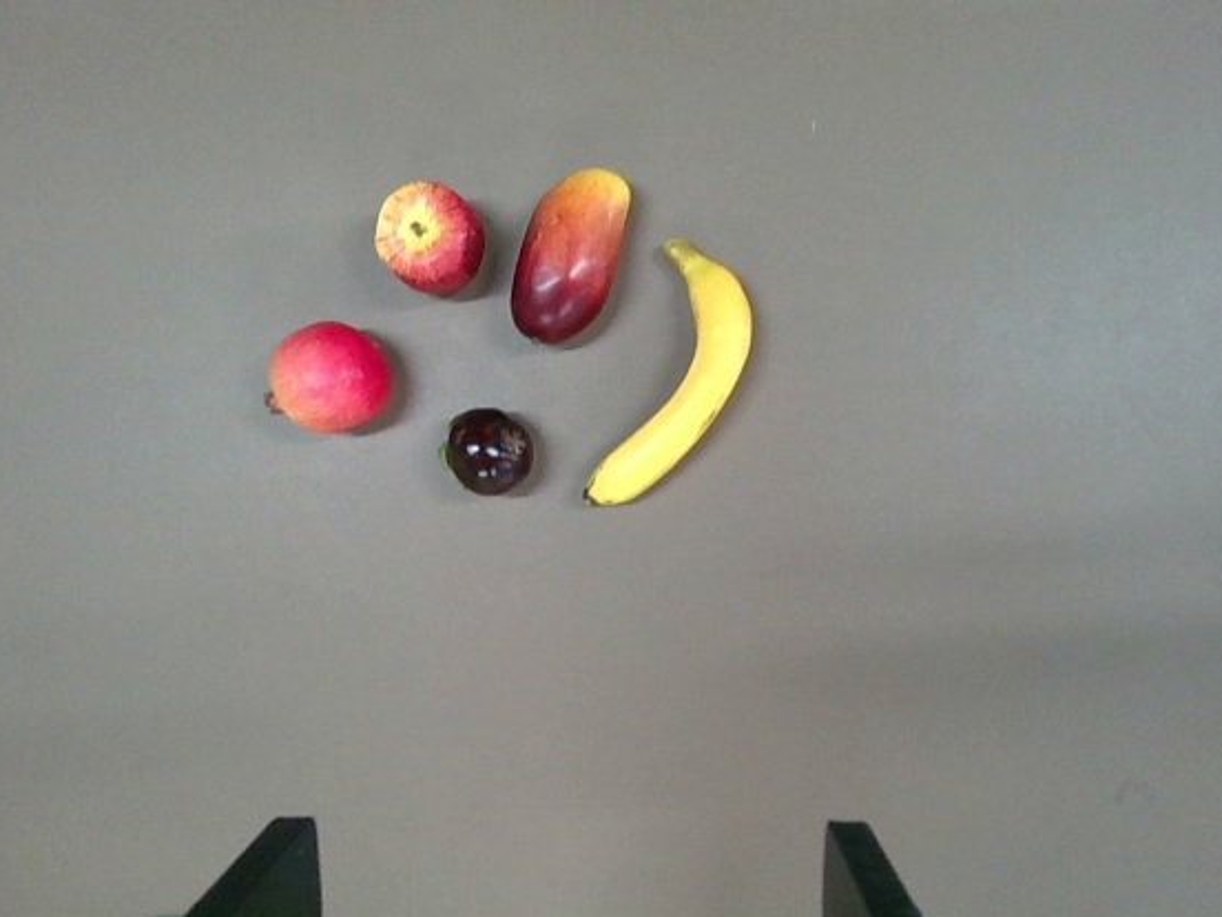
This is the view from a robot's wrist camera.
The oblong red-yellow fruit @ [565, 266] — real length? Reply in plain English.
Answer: The overall length of the oblong red-yellow fruit @ [565, 266] works out to 11.5 centimetres.
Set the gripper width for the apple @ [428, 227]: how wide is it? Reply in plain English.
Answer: For the apple @ [428, 227], the width is 7.3 centimetres.
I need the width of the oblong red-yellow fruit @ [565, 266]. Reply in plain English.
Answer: The estimated width of the oblong red-yellow fruit @ [565, 266] is 6.4 centimetres.
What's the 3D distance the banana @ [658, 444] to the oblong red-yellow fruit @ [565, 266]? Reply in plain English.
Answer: A string stretched from the banana @ [658, 444] to the oblong red-yellow fruit @ [565, 266] would measure 13.1 centimetres.
